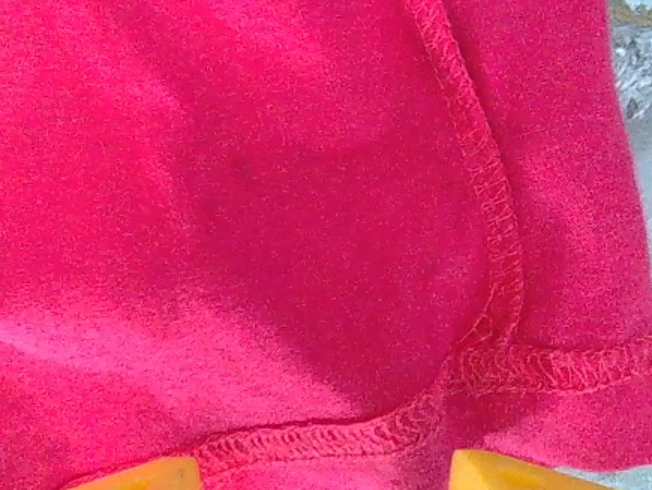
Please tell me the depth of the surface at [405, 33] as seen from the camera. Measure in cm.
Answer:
10.2 cm from the camera.
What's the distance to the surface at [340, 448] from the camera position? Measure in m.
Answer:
Depth: 0.105 m.
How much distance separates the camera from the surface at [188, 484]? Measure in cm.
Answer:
8.5 cm.
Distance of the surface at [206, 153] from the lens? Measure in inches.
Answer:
Depth: 4.1 in.
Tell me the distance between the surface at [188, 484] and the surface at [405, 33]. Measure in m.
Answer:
Best guess: 0.081 m.
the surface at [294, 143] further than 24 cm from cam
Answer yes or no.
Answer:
No
